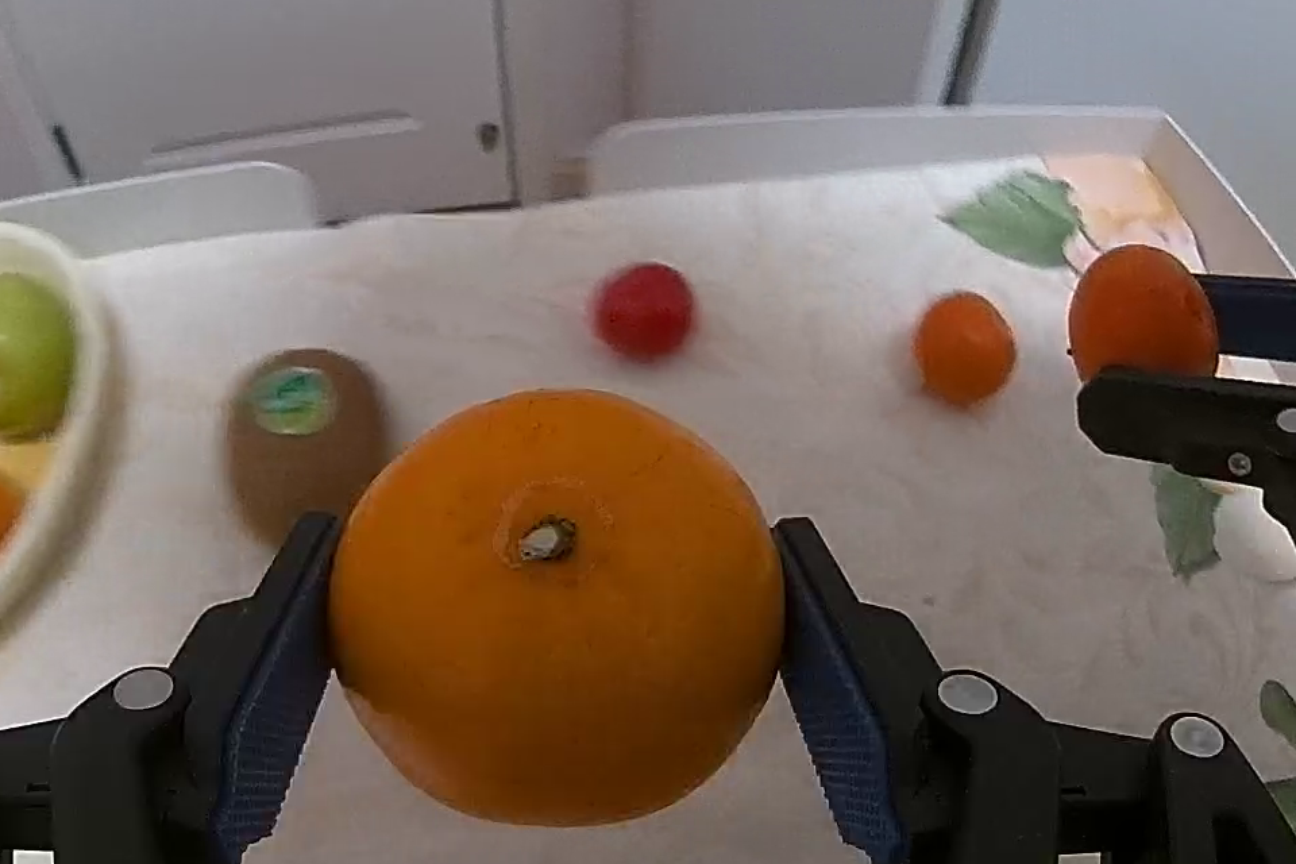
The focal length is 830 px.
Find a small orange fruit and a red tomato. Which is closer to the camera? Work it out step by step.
Small orange fruit: at (1138, 311), depth ≈ 14.3 cm
Red tomato: at (643, 311), depth ≈ 25.2 cm
Compare the depths: 14.3 < 25.2
Closer to the camera: small orange fruit
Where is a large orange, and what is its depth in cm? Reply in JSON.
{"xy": [560, 578], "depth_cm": 8.5}
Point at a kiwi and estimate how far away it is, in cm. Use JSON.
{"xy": [305, 413], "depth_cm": 21.1}
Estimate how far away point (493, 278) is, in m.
0.288
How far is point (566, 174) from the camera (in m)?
1.392
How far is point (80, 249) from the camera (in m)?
0.294
